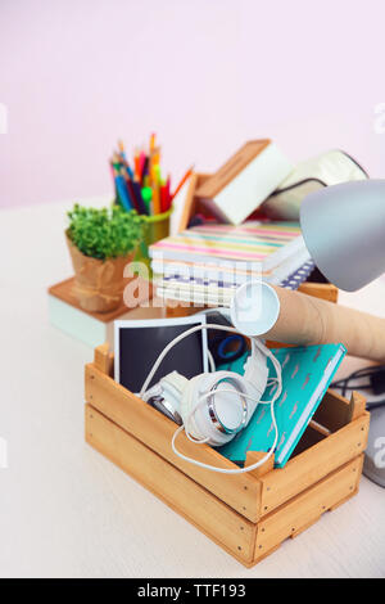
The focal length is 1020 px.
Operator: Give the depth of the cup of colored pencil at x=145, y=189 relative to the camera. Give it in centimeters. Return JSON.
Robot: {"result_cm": 164.5}
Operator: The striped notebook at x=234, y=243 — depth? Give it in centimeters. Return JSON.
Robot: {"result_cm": 147.8}
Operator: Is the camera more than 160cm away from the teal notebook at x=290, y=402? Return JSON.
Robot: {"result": false}
